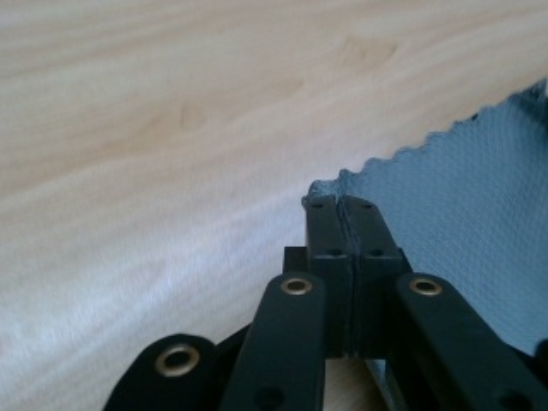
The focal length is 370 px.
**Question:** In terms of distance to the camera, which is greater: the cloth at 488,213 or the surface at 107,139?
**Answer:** the surface at 107,139

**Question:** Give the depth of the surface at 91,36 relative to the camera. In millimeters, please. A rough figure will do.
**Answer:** 186mm

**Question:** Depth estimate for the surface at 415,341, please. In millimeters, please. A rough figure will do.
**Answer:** 59mm

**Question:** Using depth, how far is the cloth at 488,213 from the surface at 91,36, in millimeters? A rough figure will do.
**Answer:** 195mm

